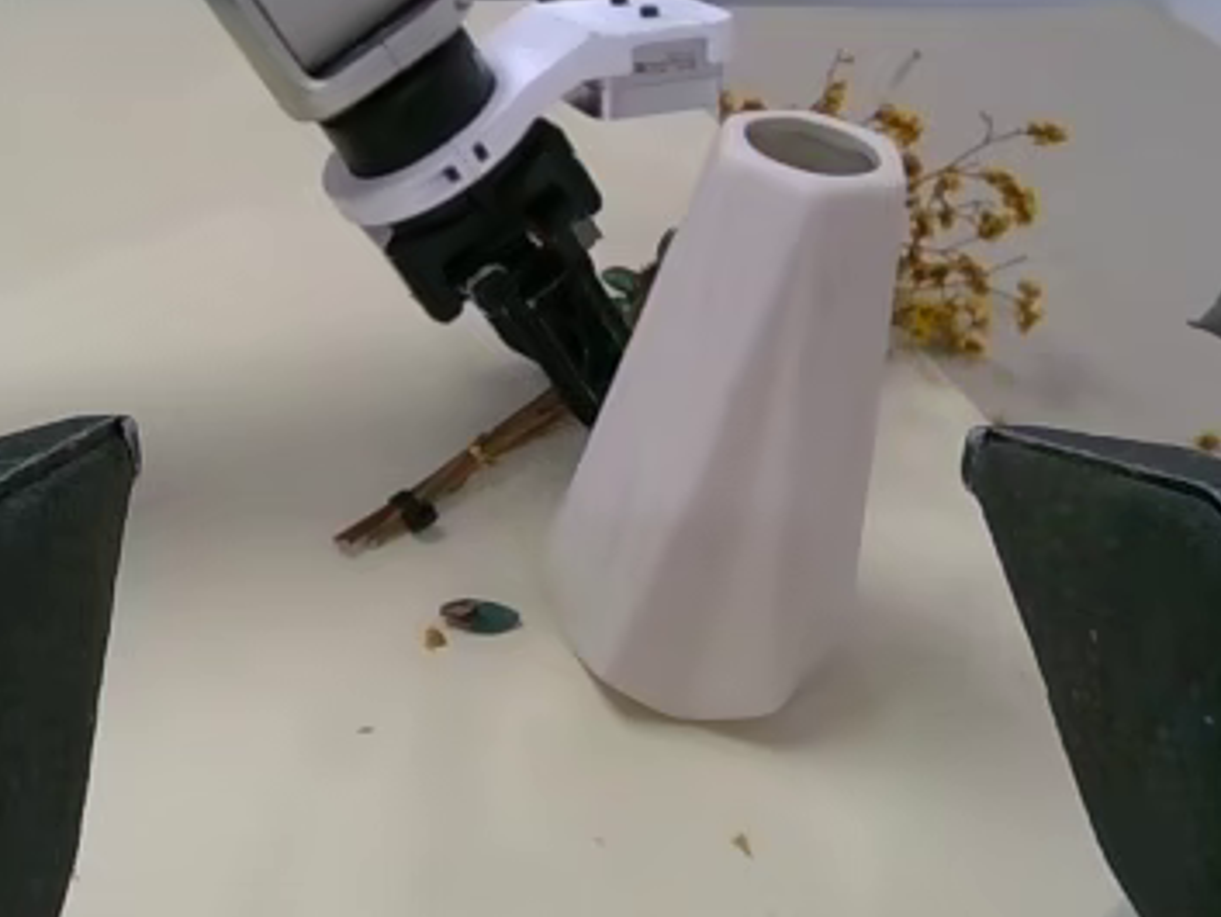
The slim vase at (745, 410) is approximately 62 millimeters in width.
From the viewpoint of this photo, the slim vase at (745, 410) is 301 millimeters away.
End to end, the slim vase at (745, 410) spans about 148 millimeters.
